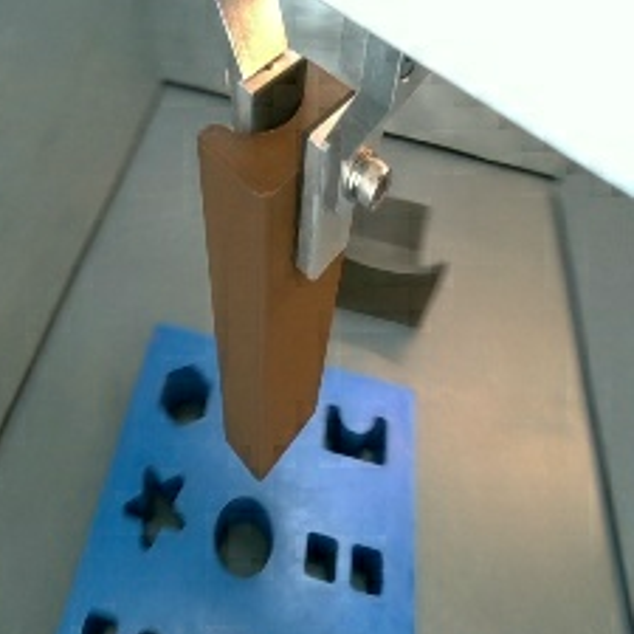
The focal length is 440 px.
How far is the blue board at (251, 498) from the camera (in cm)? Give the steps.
Physical span: about 22.9 cm
Endpoints: (102, 498), (412, 498)
Span in the image = 412 - 102 = 310 px
Depth = focal length * physical span / span in the image = 440 * 22.9 / 310 = 32.5 cm
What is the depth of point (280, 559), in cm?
30.8
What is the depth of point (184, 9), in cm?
56.3
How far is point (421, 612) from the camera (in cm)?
34.2
